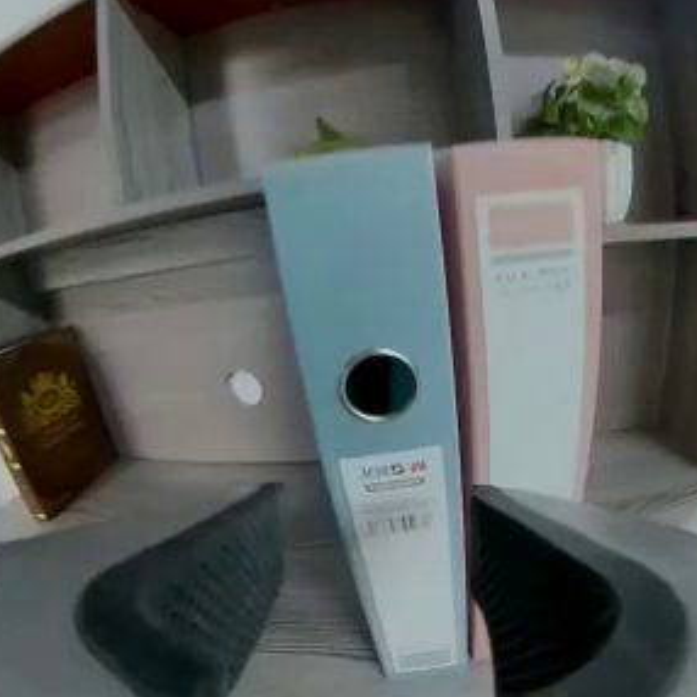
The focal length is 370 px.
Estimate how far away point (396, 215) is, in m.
0.120
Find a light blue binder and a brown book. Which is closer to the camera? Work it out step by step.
Light blue binder: at (374, 410), depth ~ 14.0 cm
Brown book: at (42, 420), depth ~ 37.5 cm
Comparison: 14.0 < 37.5
Answer: light blue binder
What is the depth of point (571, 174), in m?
0.121
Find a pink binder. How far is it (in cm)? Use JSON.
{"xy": [534, 337], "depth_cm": 13.8}
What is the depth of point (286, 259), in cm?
12.2
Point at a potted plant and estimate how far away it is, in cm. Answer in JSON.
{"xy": [595, 96], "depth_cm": 24.3}
